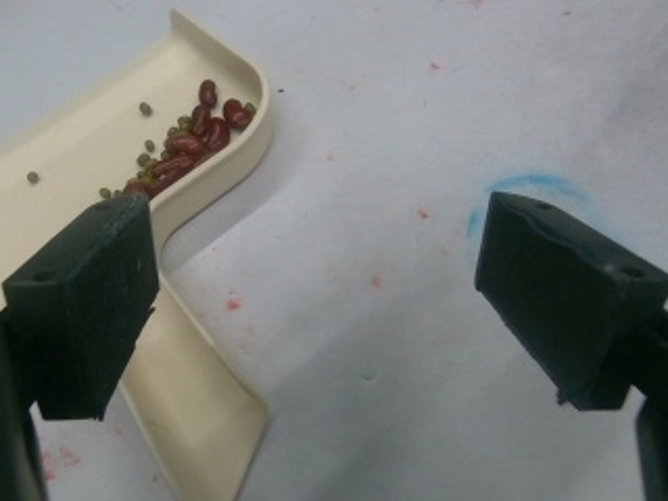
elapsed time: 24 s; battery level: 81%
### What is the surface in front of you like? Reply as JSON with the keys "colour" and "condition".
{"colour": "pale grey-white", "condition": "marked with coloured smudges"}

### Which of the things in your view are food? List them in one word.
Beans

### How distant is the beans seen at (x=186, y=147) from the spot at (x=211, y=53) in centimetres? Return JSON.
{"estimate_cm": 5.3}

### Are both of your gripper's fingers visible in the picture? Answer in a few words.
Yes, both are visible.

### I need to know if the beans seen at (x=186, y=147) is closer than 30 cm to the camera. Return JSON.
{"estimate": true}

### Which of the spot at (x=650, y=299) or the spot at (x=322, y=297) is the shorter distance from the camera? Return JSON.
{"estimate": "spot at (x=650, y=299)"}

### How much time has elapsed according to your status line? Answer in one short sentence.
The elapsed time is 24 s.

